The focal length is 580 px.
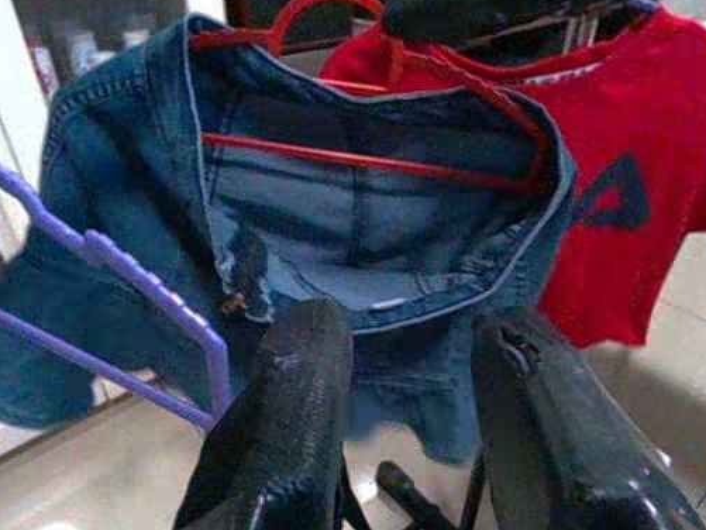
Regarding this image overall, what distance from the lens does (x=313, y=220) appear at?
363 mm

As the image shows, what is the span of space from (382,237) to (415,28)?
5.70 inches

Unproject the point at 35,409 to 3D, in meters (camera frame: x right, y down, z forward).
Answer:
(-0.209, 0.095, 0.377)

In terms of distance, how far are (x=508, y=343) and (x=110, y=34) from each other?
3.201 ft

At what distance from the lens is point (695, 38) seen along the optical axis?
452 millimetres

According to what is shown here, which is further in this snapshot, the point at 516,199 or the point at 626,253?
the point at 626,253

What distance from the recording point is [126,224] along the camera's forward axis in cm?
34.2

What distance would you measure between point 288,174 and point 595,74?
282 millimetres

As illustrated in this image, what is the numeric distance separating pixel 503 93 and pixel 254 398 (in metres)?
0.290

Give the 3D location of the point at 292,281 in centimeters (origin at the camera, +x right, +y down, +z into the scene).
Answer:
(-3.7, 1.0, 35.1)

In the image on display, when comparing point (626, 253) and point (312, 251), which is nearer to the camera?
point (312, 251)

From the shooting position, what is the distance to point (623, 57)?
1.518 feet

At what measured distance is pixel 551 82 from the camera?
0.470m

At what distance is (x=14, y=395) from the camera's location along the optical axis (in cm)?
37.2

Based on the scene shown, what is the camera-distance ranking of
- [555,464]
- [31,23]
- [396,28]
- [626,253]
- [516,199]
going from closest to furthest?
[555,464] < [396,28] < [516,199] < [626,253] < [31,23]

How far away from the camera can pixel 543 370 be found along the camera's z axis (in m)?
0.073

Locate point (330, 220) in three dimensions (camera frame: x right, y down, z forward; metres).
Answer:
(-0.014, -0.028, 0.363)

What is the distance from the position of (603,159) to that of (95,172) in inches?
16.48

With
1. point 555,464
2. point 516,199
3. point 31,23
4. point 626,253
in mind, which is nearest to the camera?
point 555,464

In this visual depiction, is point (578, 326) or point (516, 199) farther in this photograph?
point (578, 326)

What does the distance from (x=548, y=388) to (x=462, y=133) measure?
294 millimetres

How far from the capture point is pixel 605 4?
0.712 ft

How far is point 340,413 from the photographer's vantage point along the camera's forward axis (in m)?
0.073
